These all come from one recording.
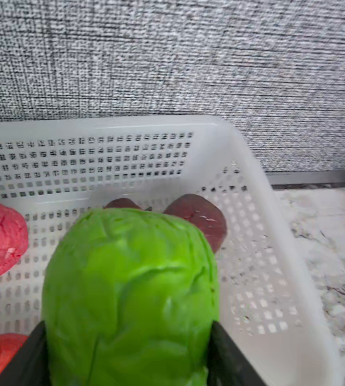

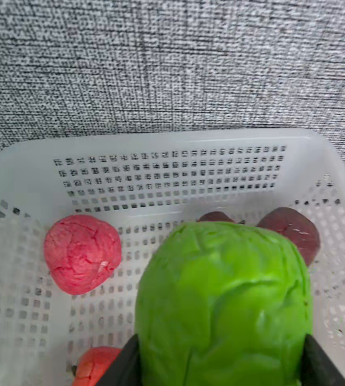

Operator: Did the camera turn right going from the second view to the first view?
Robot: yes
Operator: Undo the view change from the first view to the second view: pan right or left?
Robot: right
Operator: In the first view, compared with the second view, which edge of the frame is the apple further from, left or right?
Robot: right
